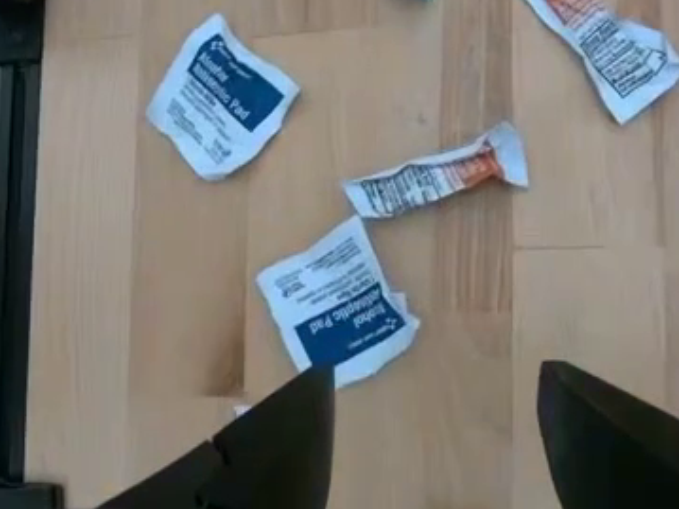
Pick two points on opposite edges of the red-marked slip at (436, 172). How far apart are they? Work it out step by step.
True size: about 6.1 cm
Edges: (345, 194), (523, 152)
Size in the image = sqrt((523 - 345)^2 + (194 - 152)^2) = 183 px
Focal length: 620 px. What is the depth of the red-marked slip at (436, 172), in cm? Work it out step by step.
Distance = focal length * true size / size in the image = 620 * 6.1 / 183 = 20.7 cm
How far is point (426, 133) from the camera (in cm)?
21.0
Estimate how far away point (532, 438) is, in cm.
19.7
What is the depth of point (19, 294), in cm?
24.3
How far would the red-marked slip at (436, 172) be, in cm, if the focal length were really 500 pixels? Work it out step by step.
Distance = focal length * true size / size in the image = 500 * 6.1 / 183 = 16.7 cm
